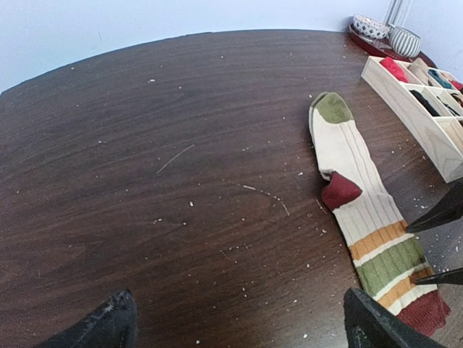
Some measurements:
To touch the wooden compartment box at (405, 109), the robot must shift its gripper 276 millimeters to the right, 56 millimeters up and 293 millimeters forward.
